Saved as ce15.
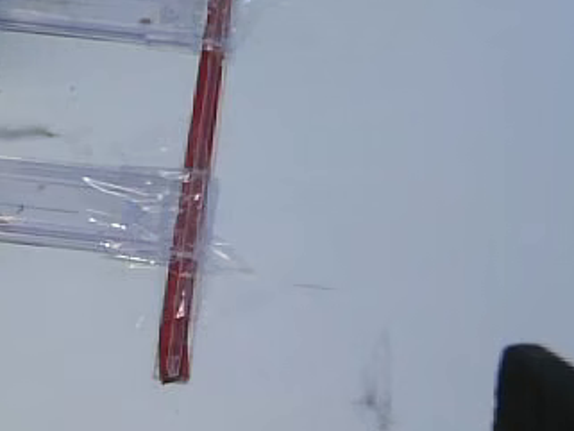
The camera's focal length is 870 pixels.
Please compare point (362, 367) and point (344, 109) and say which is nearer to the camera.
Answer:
Point (362, 367) is closer.
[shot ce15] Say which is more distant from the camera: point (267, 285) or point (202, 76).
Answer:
Point (202, 76) sits farther back.
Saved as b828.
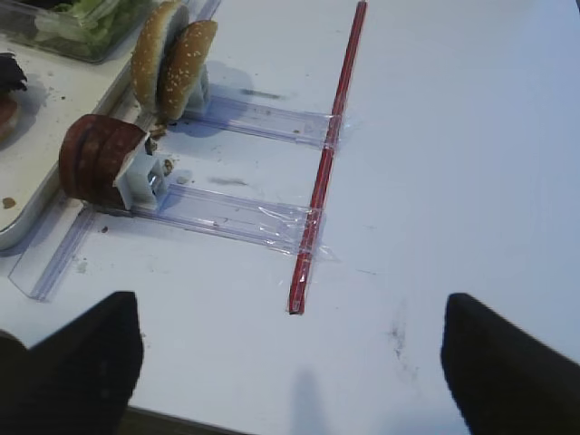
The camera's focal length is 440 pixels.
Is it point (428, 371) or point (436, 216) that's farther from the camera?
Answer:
Looks like point (436, 216).
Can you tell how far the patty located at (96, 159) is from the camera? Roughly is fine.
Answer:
The camera is 295 mm from the patty located at (96, 159).
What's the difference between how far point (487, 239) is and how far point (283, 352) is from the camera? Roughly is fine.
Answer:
by 58 mm
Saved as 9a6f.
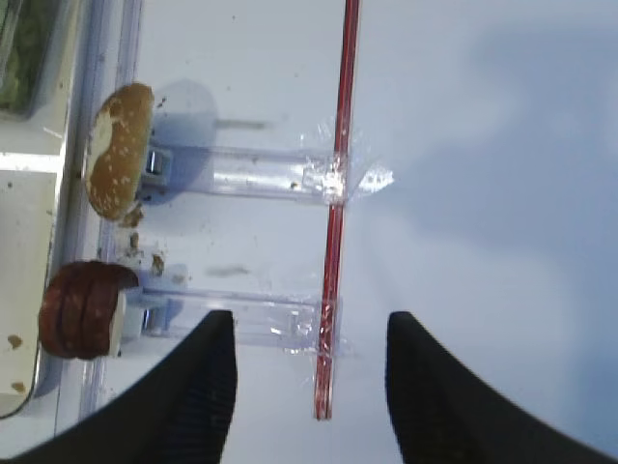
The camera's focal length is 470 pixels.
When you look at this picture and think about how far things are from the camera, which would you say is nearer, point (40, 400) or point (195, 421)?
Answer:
Point (195, 421) is closer.
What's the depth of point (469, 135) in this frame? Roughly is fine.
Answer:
Around 337 mm.
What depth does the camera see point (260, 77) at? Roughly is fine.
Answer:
I'd say 350 mm.
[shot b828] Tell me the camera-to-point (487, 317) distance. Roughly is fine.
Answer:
I'd estimate 100 mm.
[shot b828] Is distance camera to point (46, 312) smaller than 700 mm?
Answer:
yes
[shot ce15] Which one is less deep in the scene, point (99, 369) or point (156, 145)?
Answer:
Point (99, 369).
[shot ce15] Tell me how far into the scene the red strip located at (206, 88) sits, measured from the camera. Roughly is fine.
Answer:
Looks like 371 mm.
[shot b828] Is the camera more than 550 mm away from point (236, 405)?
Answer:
no
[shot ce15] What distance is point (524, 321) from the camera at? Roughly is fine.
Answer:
Around 328 mm.
